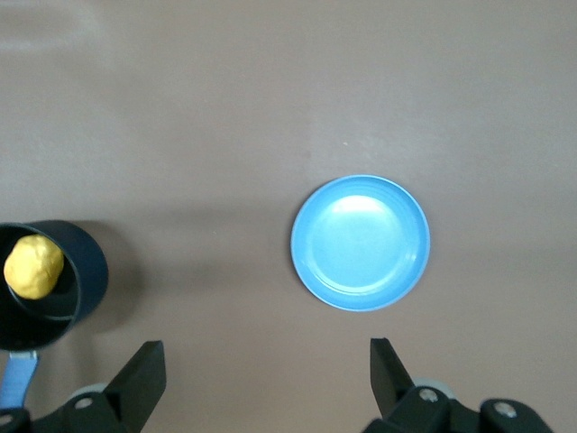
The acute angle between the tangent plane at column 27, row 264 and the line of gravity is 83°.
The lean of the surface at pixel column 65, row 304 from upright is 87°.
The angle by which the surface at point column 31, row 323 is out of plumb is 14°.
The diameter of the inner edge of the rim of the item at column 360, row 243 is 185mm.
